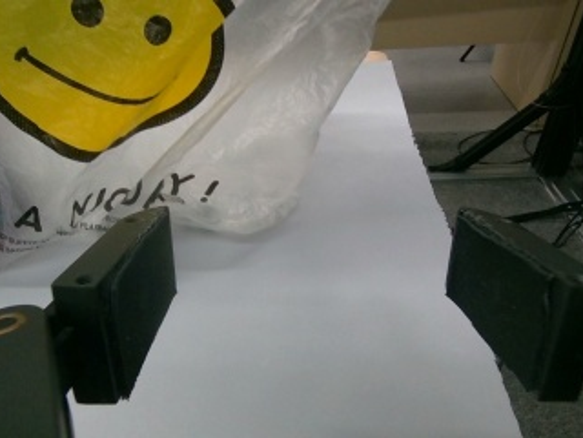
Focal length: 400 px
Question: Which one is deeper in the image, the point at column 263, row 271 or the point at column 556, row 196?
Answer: point at column 556, row 196

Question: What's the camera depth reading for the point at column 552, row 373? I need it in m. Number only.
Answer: 0.072

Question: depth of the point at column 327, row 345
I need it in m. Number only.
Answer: 0.151

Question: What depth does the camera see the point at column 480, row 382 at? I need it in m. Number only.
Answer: 0.135

